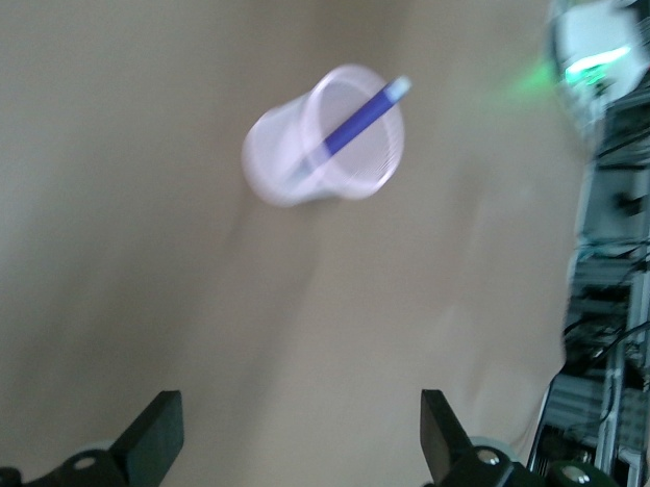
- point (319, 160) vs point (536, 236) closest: point (319, 160)
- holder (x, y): (289, 153)
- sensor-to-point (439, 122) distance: 516 mm
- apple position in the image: not in this picture
